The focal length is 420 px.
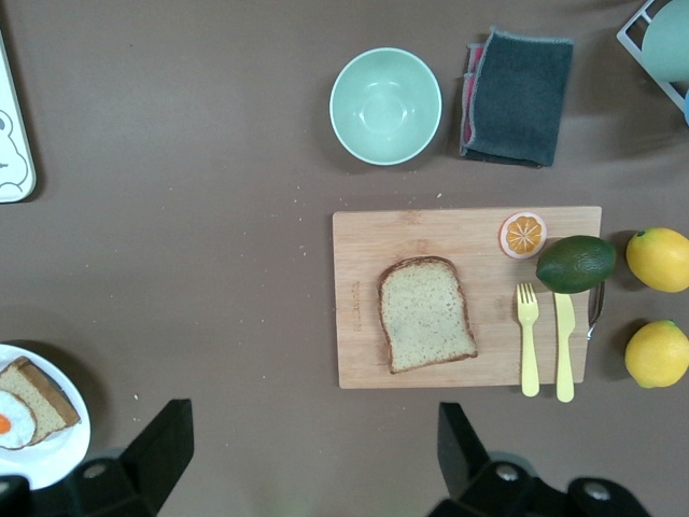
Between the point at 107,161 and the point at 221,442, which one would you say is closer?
the point at 107,161

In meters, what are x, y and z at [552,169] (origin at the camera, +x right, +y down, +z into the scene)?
(0.252, -0.111, 0.508)

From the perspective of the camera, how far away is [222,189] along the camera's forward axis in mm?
522

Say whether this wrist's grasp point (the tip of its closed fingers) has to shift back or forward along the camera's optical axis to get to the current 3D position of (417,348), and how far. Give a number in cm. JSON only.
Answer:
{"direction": "forward", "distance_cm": 36.7}

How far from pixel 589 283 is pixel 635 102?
22.5 centimetres

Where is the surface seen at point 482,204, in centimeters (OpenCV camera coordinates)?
(16.9, -7.0, 51.9)

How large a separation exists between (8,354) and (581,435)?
2.606 ft

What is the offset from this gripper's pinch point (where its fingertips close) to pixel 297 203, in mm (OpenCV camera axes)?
(-51, -132, 360)

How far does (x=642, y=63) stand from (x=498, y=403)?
0.459 meters

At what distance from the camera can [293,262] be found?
21.32 inches

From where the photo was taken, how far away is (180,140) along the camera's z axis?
20.06 inches

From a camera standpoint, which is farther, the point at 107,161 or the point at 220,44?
the point at 107,161

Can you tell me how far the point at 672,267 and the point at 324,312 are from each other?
416 mm

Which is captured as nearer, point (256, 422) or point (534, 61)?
point (534, 61)

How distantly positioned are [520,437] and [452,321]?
0.222 metres

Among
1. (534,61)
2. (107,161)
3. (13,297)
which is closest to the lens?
(534,61)

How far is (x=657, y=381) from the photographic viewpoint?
51.0 cm

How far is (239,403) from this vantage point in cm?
58.8

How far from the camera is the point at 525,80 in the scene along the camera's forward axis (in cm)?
47.0

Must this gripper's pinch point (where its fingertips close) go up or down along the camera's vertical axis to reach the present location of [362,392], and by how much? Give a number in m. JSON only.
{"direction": "down", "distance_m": 0.125}

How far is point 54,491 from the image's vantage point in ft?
0.340

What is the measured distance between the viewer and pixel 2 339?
1.884 feet

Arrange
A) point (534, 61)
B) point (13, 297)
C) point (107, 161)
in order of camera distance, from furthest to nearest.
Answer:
point (13, 297) > point (107, 161) > point (534, 61)

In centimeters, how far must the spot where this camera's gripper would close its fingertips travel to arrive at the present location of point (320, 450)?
49.1

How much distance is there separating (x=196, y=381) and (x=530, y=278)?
47.0 cm

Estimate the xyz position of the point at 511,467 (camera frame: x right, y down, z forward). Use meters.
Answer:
(0.042, 0.053, 0.105)

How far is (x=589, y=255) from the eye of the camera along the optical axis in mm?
456
